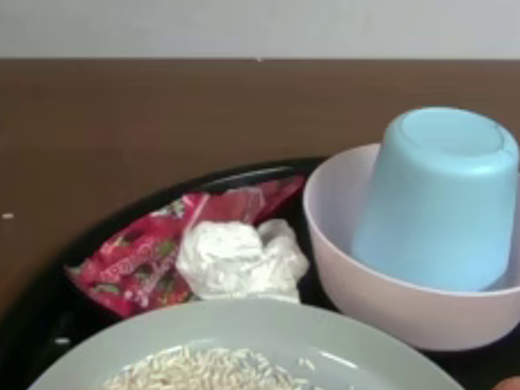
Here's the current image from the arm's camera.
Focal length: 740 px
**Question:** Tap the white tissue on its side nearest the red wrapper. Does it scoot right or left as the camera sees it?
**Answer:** right

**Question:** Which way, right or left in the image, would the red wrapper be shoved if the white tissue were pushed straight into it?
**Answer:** left

